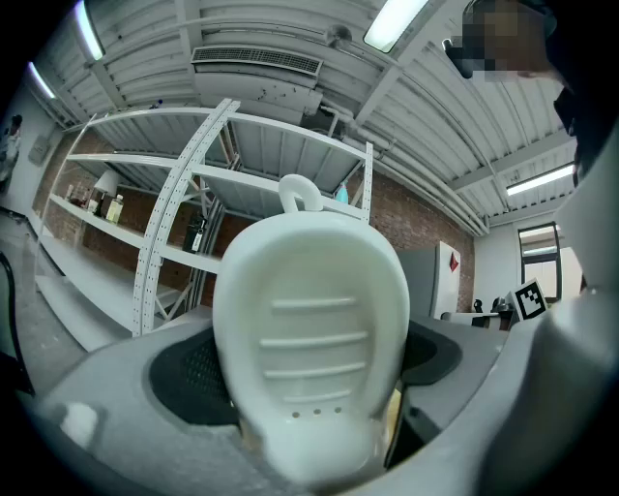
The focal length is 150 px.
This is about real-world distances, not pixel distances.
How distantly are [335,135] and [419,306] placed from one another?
6.342 feet

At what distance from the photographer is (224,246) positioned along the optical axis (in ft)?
3.637

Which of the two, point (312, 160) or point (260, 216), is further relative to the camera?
point (260, 216)

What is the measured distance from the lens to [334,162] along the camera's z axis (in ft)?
3.155

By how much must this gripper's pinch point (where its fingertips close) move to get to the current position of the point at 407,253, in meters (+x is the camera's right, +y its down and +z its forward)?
(0.949, 0.042, 1.185)

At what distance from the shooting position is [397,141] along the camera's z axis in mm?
1466

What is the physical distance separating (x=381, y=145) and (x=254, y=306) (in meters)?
1.771

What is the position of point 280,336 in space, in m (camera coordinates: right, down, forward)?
(-0.018, 0.056, 0.078)

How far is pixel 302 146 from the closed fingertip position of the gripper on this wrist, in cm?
102.7

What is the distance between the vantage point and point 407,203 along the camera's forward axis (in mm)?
1787

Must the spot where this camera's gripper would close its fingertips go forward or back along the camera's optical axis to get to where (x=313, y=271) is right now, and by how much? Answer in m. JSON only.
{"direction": "back", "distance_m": 0.028}

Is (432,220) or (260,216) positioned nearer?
(260,216)

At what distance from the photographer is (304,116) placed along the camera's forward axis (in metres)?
1.246

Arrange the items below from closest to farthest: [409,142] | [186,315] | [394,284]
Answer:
[394,284]
[186,315]
[409,142]

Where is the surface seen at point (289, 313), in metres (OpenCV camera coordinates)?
(-0.012, 0.040, 0.079)

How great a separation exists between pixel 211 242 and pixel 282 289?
121.8cm

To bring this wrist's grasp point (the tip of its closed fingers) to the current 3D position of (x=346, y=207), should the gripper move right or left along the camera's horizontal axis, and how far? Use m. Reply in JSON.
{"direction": "right", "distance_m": 0.173}

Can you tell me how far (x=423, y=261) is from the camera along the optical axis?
3.624ft

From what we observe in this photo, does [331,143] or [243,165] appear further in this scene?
[243,165]

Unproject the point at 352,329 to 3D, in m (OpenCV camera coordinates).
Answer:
(0.026, 0.055, 0.084)

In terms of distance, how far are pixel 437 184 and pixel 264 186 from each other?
2.033 m

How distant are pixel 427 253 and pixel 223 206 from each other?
1.765m

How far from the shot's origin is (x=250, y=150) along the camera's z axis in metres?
0.955

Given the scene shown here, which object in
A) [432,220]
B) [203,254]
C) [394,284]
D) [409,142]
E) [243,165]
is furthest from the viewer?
[432,220]

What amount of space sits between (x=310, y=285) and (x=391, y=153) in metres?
1.958

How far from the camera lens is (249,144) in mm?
895

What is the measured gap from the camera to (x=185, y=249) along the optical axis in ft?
1.816
